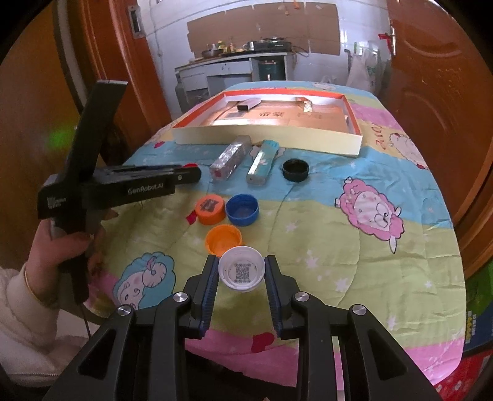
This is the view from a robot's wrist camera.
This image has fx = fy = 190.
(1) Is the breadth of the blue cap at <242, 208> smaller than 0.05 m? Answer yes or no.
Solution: yes
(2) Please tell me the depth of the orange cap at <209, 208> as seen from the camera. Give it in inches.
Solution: 7.1 in
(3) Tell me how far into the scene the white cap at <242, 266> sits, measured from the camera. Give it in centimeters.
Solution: 11.3 cm
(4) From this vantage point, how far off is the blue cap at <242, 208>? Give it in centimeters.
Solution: 18.4 cm
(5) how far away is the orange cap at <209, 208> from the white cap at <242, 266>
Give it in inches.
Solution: 3.2 in
